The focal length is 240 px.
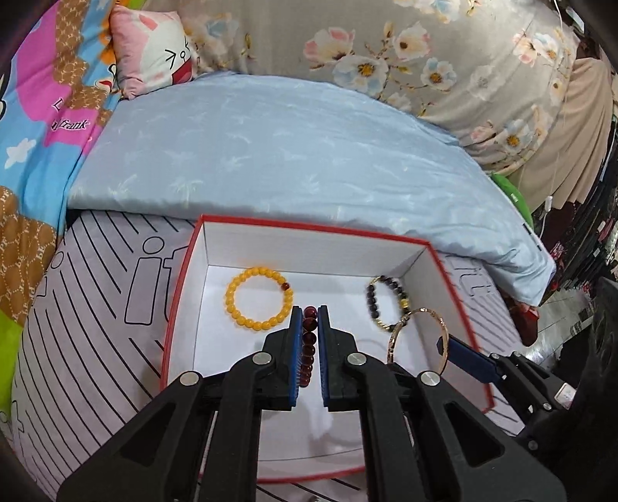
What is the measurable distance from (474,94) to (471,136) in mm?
222

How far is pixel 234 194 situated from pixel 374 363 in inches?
8.98

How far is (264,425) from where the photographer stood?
13.8 cm

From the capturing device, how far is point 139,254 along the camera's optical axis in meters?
0.203

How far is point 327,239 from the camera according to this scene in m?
0.214

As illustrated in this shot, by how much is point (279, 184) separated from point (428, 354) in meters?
0.259

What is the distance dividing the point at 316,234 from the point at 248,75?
32.71 inches

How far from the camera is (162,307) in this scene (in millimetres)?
178

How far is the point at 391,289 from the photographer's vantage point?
0.841 feet

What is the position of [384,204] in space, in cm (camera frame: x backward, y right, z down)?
(-31.4, 10.5, -6.4)

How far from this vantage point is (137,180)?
0.225m

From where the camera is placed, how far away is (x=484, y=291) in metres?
0.302

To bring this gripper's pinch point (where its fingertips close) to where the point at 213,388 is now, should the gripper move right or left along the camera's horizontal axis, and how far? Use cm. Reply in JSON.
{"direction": "left", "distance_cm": 3.2}

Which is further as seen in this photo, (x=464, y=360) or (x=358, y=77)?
(x=358, y=77)

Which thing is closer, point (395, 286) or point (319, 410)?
point (319, 410)

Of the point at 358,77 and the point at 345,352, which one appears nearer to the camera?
the point at 345,352

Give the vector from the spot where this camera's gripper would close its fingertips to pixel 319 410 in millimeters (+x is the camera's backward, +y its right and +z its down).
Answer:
(-25, 8, 90)

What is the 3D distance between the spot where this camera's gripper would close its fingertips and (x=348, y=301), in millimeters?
112

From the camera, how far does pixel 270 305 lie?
20.9cm

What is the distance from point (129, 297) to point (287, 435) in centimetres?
18.1

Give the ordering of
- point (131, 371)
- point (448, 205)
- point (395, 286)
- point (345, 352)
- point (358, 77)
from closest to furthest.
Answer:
point (345, 352) < point (131, 371) < point (395, 286) < point (448, 205) < point (358, 77)

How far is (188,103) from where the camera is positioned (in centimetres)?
43.2

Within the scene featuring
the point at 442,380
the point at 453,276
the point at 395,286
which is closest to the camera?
the point at 442,380

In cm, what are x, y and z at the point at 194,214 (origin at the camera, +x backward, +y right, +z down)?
(-23.6, -12.6, -4.0)

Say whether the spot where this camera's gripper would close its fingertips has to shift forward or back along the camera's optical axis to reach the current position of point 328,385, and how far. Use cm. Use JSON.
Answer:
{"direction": "back", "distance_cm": 6.3}

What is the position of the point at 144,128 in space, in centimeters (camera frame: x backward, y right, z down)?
(-31.2, -30.0, -22.2)

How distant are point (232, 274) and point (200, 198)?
0.090m
